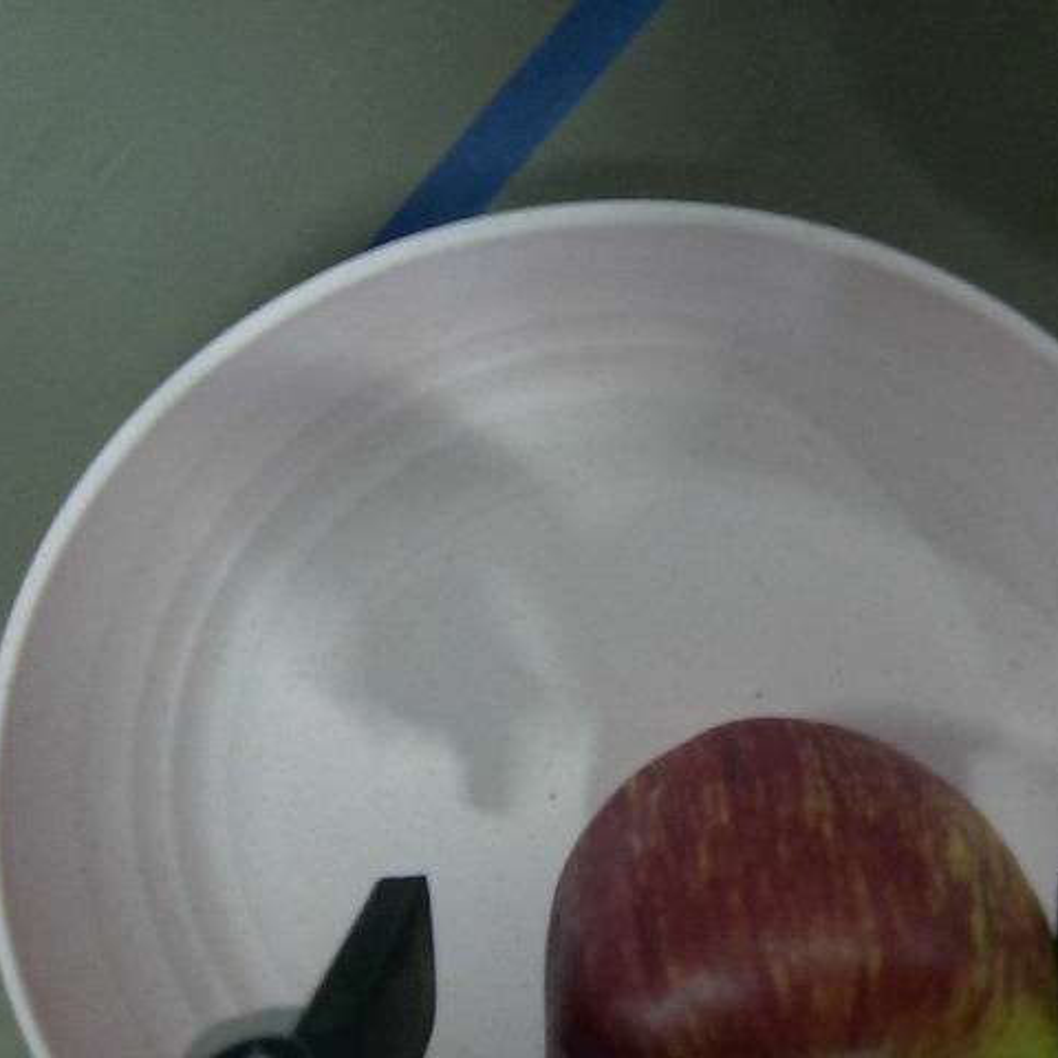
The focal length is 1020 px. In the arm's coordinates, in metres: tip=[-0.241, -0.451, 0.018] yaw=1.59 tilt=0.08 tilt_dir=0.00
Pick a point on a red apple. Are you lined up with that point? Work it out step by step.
Red apple: pixel (805, 904)
Where the gripper would land: (727, 845)
Gap right in the picture ≈ 0.006 m
Gap up in the picture ≈ 0.020 m (measured parallel to the ground, though from here the point appears below the landing spot)
Picture right, in the arm's axes = (cos(yaw), sin(yaw)) = (cos(1.59), sin(1.59)) = (-0.019, 1.000)
Picture up, in the arm's axes = (-sin(yaw), cos(yaw)) = (-1.000, -0.019)
Move = gap right * picture right + gap up * picture up = 0.006 * (-0.019, 1.000) + 0.020 * (-1.000, -0.019) = (-0.020, 0.006) m
New position = tip + move = (-0.241, -0.451) + (-0.020, 0.006) = (-0.261, -0.445) m
Length of the move = sqrt((-0.020)^2 + 0.006^2) = 0.021 m
Lined up (within 0.02 m)? 0.021 >= 0.02, so no
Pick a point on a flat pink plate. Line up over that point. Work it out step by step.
Flat pink plate: pixel (607, 483)
Where the gripper would land: (727, 845)
Gap right in the picture ≈ -0.020 m
Gap up in the picture ≈ 0.063 m
Picture right, in the arm's axes = (cos(yaw), sin(yaw)) = (cos(1.59), sin(1.59)) = (-0.019, 1.000)
Picture up, in the arm's axes = (-sin(yaw), cos(yaw)) = (-1.000, -0.019)
Move = gap right * picture right + gap up * picture up = -0.020 * (-0.019, 1.000) + 0.063 * (-1.000, -0.019) = (-0.063, -0.021) m
New position = tip + move = (-0.241, -0.451) + (-0.063, -0.021) = (-0.304, -0.472) m
Length of the move = sqrt((-0.063)^2 + (-0.021)^2) = 0.066 m
Already lined up (within 0.02 m)? 0.066 >= 0.02, so no
